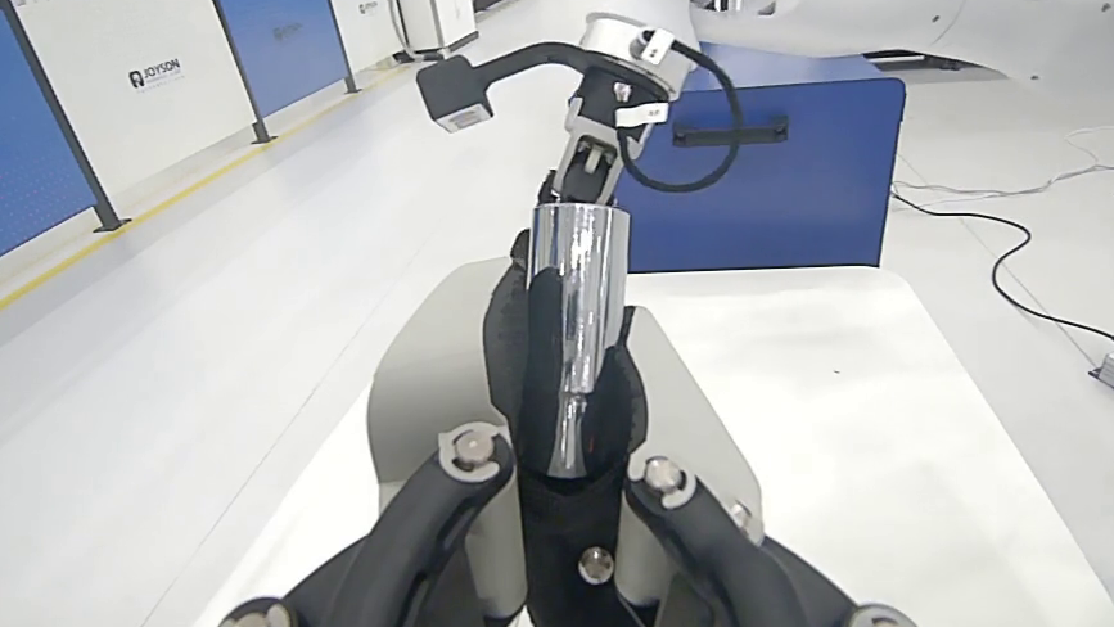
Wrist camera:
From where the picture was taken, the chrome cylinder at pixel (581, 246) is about 4.8 inches away.
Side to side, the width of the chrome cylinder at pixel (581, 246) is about 0.7 inches.
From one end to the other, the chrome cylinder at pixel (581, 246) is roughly 2.1 inches.
